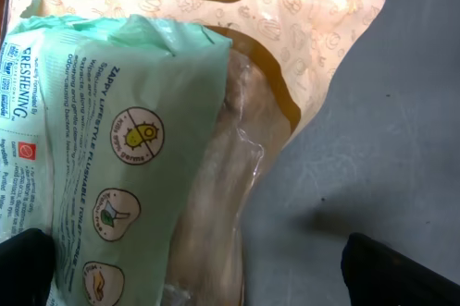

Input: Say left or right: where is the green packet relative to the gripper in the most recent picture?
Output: Left.
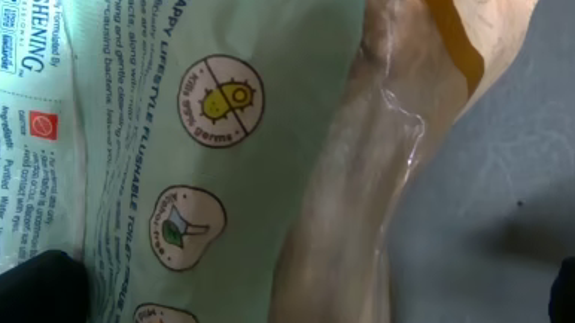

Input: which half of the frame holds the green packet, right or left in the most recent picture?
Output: Left.
